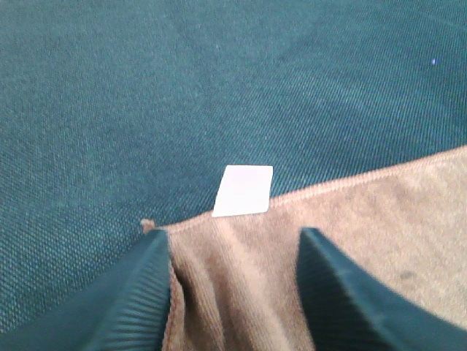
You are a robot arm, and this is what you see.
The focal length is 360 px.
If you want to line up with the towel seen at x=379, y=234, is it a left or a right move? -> Right.
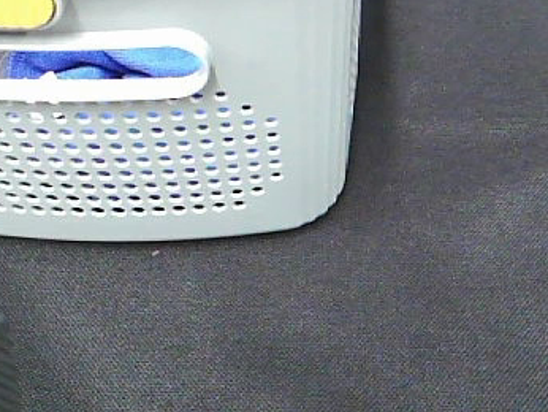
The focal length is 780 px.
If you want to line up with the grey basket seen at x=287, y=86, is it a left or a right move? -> Left.
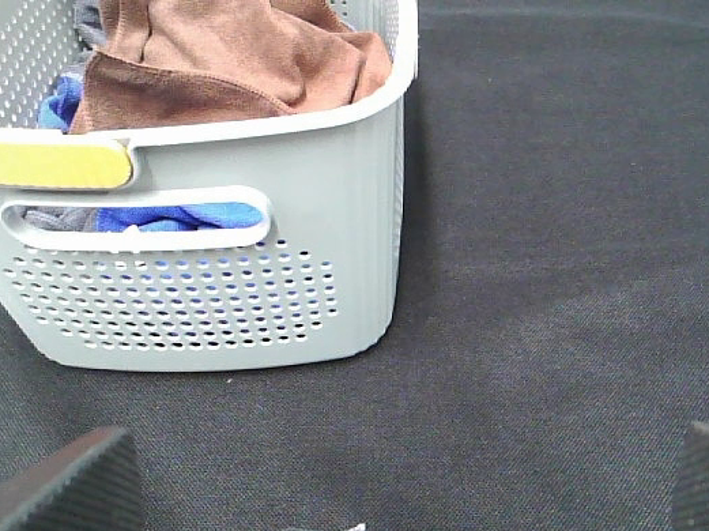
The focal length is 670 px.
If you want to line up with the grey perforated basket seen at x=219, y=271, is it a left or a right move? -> Left.
